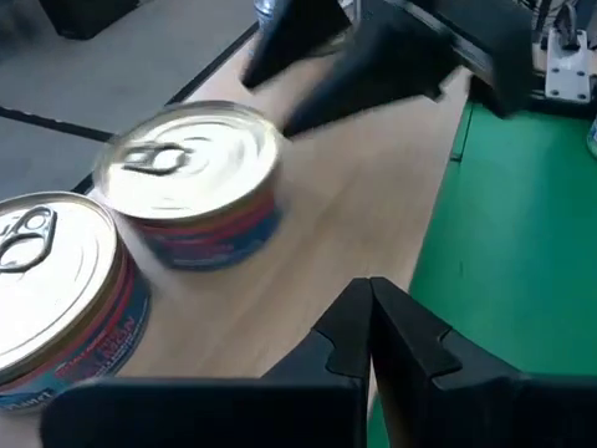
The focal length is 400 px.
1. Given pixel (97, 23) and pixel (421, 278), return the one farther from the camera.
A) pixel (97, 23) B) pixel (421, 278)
A)
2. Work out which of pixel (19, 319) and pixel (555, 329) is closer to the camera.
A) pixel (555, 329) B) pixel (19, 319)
B)
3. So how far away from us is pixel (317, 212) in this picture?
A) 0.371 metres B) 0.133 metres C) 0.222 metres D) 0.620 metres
C)
